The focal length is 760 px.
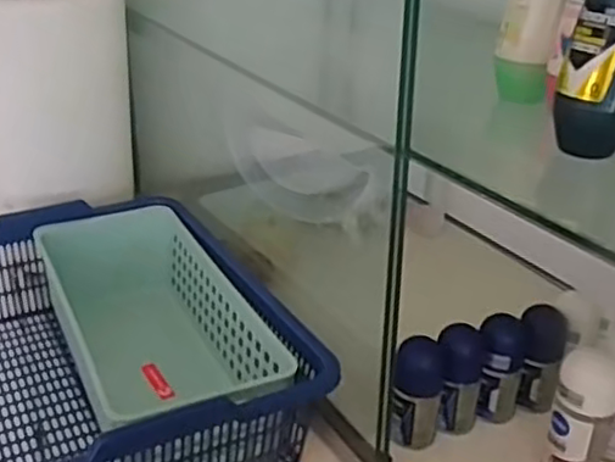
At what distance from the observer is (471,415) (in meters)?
0.613

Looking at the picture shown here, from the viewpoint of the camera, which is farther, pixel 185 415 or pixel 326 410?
pixel 326 410

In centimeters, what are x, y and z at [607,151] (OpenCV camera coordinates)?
(17.0, -4.6, 46.0)

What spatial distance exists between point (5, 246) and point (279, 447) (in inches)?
12.86

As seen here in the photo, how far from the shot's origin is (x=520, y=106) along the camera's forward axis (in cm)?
55.3

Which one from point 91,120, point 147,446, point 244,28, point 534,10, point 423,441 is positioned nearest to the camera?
point 147,446

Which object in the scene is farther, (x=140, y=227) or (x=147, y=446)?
(x=140, y=227)

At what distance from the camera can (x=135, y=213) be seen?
72.8 centimetres

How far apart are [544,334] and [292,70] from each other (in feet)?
1.704

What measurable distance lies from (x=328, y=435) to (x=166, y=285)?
232 millimetres

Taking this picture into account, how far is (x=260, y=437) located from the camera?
529mm

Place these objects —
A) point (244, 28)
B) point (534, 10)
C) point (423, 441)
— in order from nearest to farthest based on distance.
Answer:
1. point (534, 10)
2. point (423, 441)
3. point (244, 28)

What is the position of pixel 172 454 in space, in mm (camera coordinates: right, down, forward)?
(-89, 144, 492)

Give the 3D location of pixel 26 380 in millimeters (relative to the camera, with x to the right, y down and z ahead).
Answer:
(-241, 128, 633)

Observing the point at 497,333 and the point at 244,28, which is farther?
the point at 244,28

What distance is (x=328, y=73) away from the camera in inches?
41.00

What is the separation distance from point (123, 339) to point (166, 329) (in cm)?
4.2

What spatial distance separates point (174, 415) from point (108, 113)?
43.8 cm

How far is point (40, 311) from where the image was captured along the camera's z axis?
71.7 centimetres

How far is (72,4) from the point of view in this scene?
0.758 m

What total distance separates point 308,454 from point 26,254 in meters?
0.326

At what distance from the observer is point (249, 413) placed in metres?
0.505

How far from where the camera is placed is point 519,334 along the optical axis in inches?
23.97
